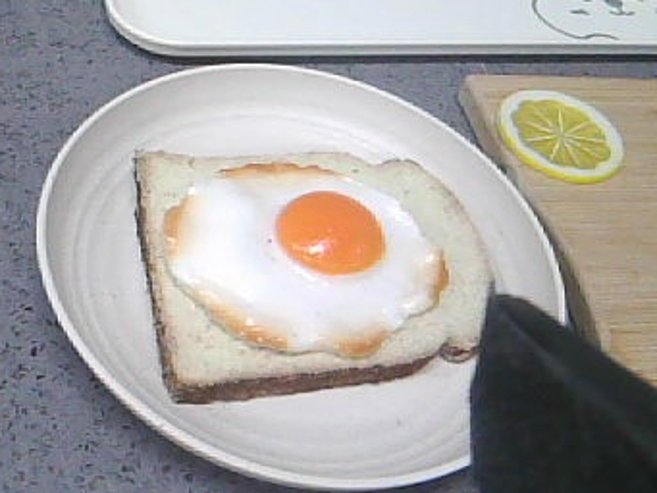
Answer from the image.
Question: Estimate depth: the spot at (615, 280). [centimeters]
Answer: 39.9cm

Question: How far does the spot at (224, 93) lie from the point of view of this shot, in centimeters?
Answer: 40.5cm

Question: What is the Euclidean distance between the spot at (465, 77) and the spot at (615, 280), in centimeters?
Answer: 14.2cm

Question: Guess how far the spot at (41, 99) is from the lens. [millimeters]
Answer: 400mm

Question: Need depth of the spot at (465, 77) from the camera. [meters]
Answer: 0.491m

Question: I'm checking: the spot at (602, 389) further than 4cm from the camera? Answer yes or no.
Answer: yes

